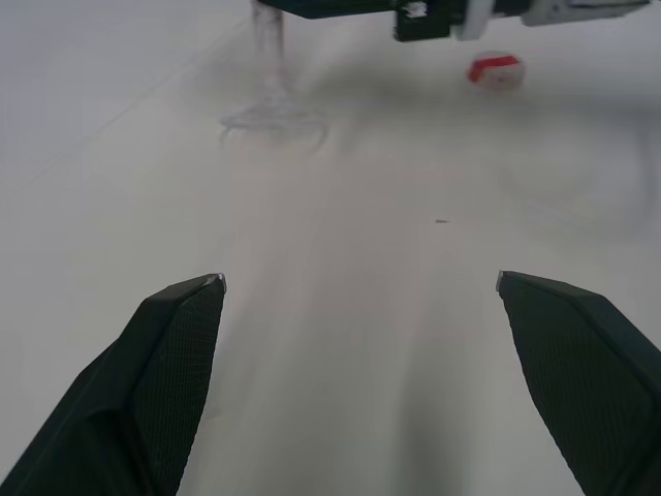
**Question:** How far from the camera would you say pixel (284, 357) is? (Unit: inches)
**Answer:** 6.7

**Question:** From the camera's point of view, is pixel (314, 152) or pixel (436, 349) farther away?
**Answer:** pixel (314, 152)

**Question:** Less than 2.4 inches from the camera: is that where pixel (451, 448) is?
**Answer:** No

